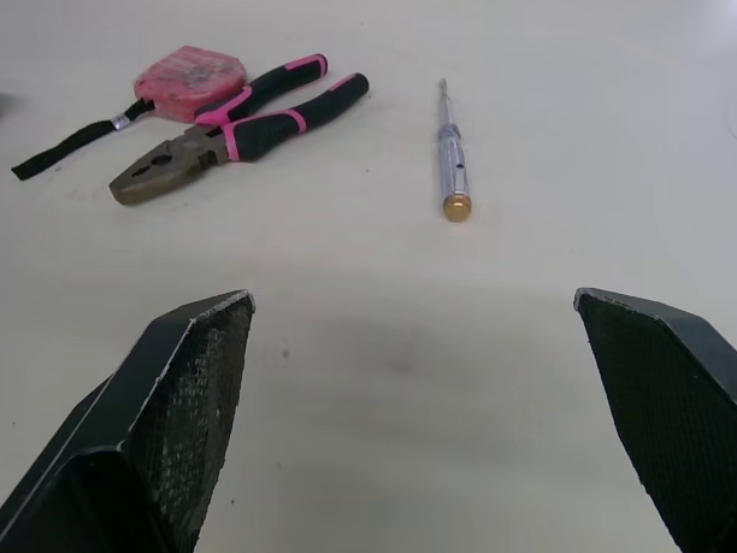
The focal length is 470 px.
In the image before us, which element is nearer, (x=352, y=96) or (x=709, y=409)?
(x=709, y=409)

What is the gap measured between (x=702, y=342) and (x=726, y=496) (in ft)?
0.07

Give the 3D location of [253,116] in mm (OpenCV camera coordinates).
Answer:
(-67, -92, 272)

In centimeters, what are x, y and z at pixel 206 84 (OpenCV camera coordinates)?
(-9.3, -11.0, 27.1)

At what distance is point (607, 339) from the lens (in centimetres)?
9.0

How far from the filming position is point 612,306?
8.8 cm

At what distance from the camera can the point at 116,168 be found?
0.24 metres

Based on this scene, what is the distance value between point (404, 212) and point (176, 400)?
0.546 feet

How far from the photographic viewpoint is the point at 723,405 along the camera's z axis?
2.38 inches

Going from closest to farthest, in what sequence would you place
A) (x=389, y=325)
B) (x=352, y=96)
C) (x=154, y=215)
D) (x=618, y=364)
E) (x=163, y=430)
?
(x=163, y=430), (x=618, y=364), (x=389, y=325), (x=154, y=215), (x=352, y=96)

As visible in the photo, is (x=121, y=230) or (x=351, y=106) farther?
(x=351, y=106)

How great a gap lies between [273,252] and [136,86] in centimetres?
15.1

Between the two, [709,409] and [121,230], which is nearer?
[709,409]

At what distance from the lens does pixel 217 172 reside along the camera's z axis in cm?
23.6

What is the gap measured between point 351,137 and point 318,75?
0.231 ft

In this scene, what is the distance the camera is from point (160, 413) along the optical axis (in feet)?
0.20

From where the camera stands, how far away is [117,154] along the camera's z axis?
0.805 ft

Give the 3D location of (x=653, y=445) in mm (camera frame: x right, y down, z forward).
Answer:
(46, 27, 75)

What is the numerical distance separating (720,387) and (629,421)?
0.02m

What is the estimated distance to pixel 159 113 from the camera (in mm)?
270

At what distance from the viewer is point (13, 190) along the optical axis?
224 millimetres

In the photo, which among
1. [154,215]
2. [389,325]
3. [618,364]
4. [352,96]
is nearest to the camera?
[618,364]

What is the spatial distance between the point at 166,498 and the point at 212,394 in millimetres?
18
